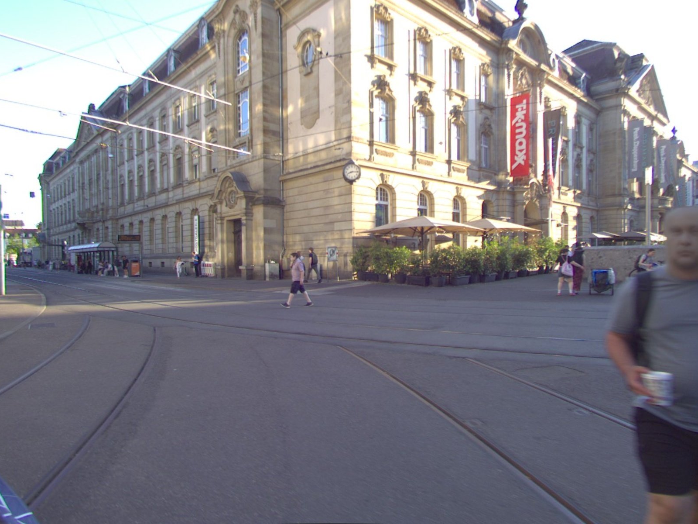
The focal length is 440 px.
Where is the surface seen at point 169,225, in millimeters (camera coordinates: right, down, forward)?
(-16476, -3282, 39242)

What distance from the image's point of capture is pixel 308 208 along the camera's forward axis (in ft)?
84.4

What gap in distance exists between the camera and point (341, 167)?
76.8 feet

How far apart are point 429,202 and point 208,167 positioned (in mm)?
17250

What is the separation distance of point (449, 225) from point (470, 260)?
14.8 ft

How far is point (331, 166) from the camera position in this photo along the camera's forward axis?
23878 millimetres

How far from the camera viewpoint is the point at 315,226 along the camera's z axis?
25256 mm

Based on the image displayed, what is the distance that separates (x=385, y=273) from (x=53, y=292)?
50.7 ft

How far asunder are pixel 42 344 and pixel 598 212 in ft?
175

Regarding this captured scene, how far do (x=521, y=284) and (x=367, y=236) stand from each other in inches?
340

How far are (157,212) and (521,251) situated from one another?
3334cm

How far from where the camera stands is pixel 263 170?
2678cm

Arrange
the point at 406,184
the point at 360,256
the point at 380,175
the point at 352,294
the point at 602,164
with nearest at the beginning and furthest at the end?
the point at 352,294
the point at 360,256
the point at 380,175
the point at 406,184
the point at 602,164

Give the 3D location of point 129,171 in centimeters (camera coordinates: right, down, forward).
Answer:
(-2427, -970, 4728)

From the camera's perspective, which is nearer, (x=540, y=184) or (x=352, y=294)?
(x=352, y=294)

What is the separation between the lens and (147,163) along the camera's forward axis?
1692 inches

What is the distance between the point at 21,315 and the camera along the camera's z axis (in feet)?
37.4

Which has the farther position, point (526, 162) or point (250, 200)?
point (526, 162)

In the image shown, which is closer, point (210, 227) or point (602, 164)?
point (210, 227)

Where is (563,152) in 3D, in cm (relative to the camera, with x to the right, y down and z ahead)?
(2053, -1021, 4249)

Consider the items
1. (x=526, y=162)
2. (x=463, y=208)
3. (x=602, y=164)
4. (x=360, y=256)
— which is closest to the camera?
(x=360, y=256)

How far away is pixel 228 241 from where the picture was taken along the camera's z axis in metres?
29.7

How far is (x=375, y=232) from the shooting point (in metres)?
24.2
